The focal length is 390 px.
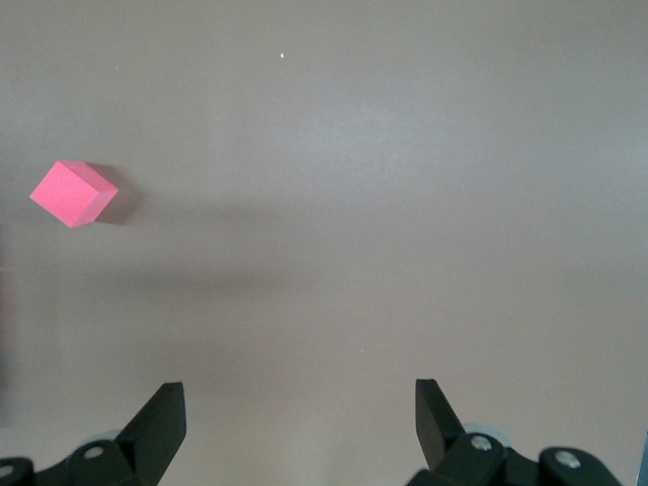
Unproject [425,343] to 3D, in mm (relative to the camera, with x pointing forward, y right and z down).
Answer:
(634, 161, 161)

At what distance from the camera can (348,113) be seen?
1.831ft

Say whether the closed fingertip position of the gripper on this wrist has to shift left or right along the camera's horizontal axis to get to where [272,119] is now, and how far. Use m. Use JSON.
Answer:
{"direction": "left", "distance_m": 0.064}

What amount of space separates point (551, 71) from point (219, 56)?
47.9 centimetres

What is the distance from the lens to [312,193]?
57.4 cm

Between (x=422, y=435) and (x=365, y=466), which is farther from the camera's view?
(x=365, y=466)

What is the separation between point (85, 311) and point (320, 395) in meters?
0.381

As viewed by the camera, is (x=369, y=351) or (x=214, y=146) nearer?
(x=214, y=146)

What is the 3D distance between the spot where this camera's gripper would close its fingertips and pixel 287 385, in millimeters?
494

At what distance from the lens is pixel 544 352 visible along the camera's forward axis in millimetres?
656

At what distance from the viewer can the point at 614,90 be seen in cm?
58.4

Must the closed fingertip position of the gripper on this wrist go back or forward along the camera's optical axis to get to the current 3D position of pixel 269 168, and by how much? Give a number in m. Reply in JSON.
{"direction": "forward", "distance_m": 0.399}

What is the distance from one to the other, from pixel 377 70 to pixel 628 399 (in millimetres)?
708

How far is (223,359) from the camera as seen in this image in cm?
60.9

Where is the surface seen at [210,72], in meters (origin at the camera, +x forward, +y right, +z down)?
(0.532, -0.159, -0.235)

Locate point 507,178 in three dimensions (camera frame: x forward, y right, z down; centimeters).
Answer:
(59.5, 27.7, -10.1)

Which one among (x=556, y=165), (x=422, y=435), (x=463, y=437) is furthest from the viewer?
(x=556, y=165)

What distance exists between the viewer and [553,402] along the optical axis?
675 millimetres

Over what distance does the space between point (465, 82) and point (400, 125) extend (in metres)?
0.112

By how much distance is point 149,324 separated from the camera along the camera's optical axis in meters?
0.588

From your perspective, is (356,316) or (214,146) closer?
(214,146)

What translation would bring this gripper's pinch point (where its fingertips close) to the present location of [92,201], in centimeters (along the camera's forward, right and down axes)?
(33.1, -28.7, -11.4)

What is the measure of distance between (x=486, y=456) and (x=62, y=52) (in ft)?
2.116

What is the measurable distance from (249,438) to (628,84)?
2.648ft

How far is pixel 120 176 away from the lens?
0.546m

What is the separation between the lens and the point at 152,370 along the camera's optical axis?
60.2cm

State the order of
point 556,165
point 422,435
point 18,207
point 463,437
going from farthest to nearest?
point 556,165, point 18,207, point 422,435, point 463,437
